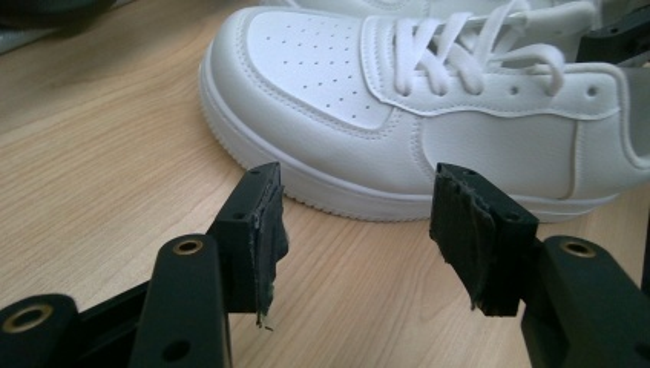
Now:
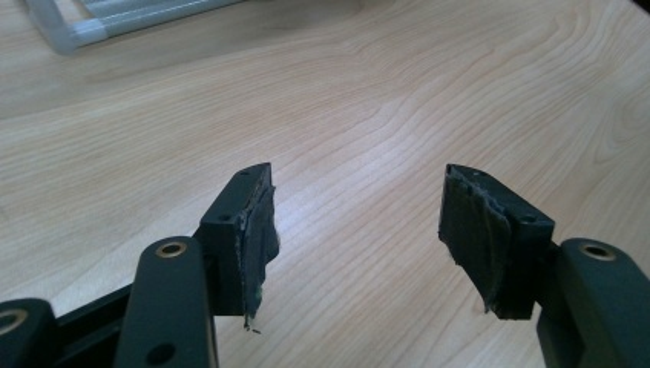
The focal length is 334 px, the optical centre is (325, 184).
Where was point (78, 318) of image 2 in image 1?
on the gripper
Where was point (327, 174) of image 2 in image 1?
hidden
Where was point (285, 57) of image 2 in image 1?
[87, 126]
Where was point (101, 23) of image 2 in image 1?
out of view
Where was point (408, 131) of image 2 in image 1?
hidden
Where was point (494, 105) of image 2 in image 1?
hidden
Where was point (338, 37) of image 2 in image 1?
[168, 78]
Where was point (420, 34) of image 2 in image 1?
hidden
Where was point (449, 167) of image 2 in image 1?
on the gripper
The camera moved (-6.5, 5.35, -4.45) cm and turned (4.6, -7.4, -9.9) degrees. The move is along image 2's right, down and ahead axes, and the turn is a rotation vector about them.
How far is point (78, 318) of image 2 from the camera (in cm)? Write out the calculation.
Match in image 1: it moves with the camera, so can't triangulate
Depth by eye ≈ 6.1 cm
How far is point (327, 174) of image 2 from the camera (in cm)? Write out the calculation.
Match in image 1: hidden, so can't triangulate
Depth by eye ≈ 19.3 cm
